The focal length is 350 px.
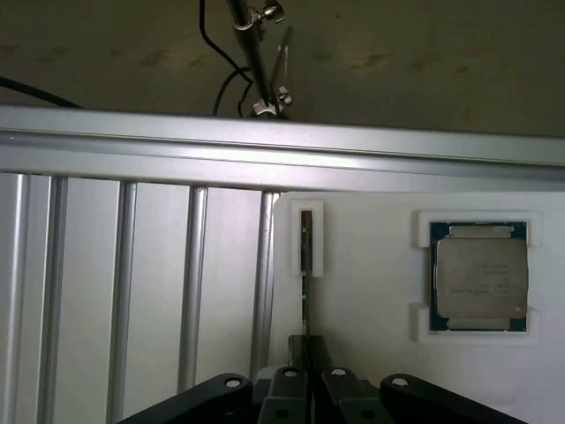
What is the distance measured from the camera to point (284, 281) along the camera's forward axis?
7.16 inches

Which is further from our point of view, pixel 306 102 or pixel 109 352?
pixel 306 102

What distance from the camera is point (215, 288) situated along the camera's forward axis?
0.623ft

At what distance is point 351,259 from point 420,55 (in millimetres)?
1071

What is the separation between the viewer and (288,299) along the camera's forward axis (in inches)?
7.12

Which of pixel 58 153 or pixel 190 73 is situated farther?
pixel 190 73

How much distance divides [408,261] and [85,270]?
175 millimetres

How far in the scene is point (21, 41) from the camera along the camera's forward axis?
107.7 cm

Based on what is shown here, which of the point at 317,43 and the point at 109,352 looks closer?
the point at 109,352

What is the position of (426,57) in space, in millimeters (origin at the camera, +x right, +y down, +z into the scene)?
(437, -477, 1039)

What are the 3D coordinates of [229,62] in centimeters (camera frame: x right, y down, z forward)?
(-15.3, -44.8, 100.8)

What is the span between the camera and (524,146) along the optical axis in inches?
7.15

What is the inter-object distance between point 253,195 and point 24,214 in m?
0.13

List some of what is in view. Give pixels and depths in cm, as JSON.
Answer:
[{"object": "white tray", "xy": [371, 264], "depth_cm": 17.7}, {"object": "ram", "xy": [305, 264], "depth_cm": 16.7}, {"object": "CPU", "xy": [480, 278], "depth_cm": 16.2}]

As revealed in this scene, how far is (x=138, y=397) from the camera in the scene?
19.1 centimetres

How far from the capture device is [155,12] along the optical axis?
1.07 m

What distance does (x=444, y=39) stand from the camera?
1.04m

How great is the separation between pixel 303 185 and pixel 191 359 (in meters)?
0.11
